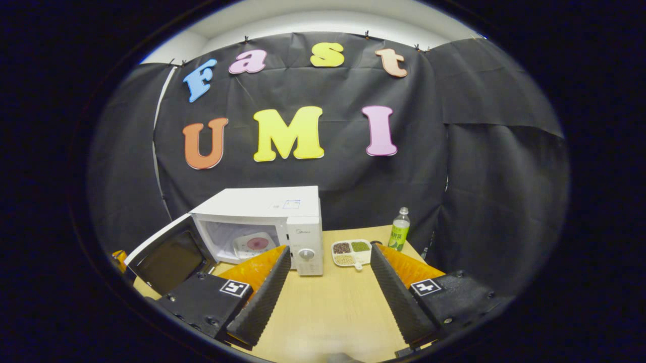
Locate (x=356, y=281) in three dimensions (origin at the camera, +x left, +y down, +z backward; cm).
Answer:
(-9.8, 34.0, -41.5)

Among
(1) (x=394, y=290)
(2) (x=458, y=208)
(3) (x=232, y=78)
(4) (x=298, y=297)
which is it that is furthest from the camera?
(2) (x=458, y=208)

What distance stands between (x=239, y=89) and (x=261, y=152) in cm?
43.4

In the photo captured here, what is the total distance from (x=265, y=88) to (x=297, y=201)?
67.4cm

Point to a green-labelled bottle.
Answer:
[398,230]

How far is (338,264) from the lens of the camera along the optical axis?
1.599ft

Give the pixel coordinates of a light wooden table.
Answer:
[328, 313]

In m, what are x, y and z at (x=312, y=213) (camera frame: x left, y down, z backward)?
(0.033, 0.080, -0.410)

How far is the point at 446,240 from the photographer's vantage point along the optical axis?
0.79 metres

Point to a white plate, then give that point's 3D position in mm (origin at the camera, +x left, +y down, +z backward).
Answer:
(255, 245), at (266, 258, -533)

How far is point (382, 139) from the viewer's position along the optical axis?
745mm

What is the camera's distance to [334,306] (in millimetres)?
315

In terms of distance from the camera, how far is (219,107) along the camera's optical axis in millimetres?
622

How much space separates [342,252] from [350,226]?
308mm

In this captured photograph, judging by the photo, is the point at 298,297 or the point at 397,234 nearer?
the point at 298,297

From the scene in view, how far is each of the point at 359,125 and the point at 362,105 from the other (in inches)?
5.19

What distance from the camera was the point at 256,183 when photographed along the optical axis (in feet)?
2.50

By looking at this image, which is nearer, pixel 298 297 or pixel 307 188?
pixel 298 297

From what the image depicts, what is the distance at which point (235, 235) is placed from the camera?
551mm

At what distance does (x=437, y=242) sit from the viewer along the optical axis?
0.88 m
